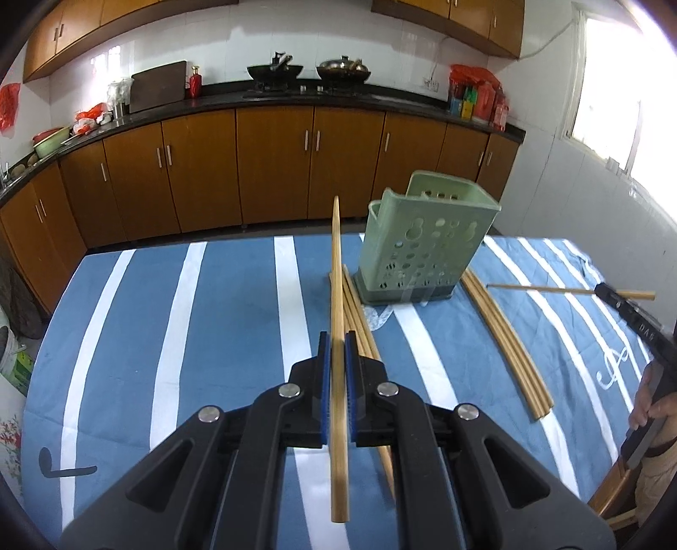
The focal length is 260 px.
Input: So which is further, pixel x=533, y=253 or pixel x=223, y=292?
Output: Pixel x=533, y=253
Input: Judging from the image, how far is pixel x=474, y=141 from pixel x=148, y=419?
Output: Roughly 1.863 meters
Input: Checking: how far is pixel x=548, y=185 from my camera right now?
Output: Roughly 1.269 meters
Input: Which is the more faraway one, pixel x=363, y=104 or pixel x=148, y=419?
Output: Pixel x=363, y=104
